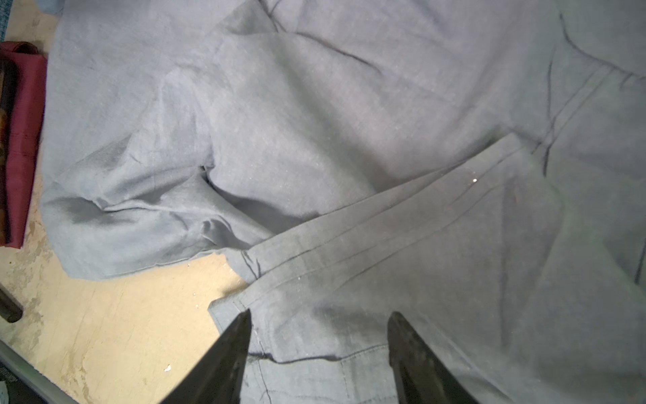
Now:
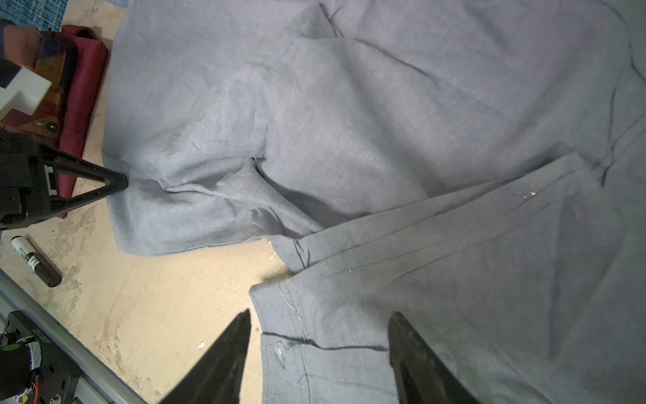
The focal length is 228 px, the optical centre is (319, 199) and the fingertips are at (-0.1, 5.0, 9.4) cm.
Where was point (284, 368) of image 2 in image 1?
[248, 386]
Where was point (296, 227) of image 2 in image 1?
[246, 236]
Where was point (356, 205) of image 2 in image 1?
[307, 207]
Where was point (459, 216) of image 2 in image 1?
[405, 210]
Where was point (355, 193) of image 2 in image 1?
[303, 195]
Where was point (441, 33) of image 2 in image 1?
[382, 19]
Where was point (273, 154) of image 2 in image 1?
[218, 161]
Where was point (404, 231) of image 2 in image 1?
[353, 231]
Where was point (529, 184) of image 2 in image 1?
[470, 170]
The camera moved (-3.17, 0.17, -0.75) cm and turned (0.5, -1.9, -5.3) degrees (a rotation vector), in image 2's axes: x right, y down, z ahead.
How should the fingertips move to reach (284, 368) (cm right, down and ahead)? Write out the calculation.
In image 1: (248, 386)
Lens distortion: small
Without the rotation = (248, 386) rotated by (-0.5, 1.9, 5.3) degrees = (239, 380)
Shift in x = 239 - 284 = -45 px
Pixels from centre = 239 - 319 = -80 px
Depth = (focal length · move right - pixels from centre · move ahead) / shift = (228 · (-3.17) - (-80) · (-0.75)) / (-45) = (-722.76 - 60) / (-45) = -782.76 / (-45) = 17.4 cm
Right of the camera ≈ -2.7 cm
Down from the camera ≈ 12.2 cm
From the fingertips = (right, down, depth) - fingertips = (-2.7, 12.2, 17.4) - (-0.1, 5.0, 9.4) = (-2.6, 7.2, 8.0) cm
If I closed now, would that point be between the fingertips? no
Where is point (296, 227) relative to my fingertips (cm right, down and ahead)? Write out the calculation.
In image 1: (246, 236)
Lens distortion: small
Without the rotation = (246, 236) rotated by (-0.5, 1.9, 5.3) degrees = (251, 231)
Shift in x = 251 - 296 = -45 px
Pixels from centre = 251 - 319 = -68 px
Depth = (focal length · move right - pixels from centre · move ahead) / shift = (228 · (-3.17) - (-68) · (-0.75)) / (-45) = (-722.76 - 51) / (-45) = -773.76 / (-45) = 17.2 cm
Right of the camera = (x - centre x) · depth / focal length = (296 - 319) · 17.2 / 228 = -1.7 cm
Down from the camera = (y - centre y) · depth / focal length = (227 - 199) · 17.2 / 228 = 2.1 cm
From the fingertips = (right, down, depth) - fingertips = (-1.7, 2.1, 17.2) - (-0.1, 5.0, 9.4) = (-1.6, -2.9, 7.8) cm
If I closed now, would that point be between the fingertips? no
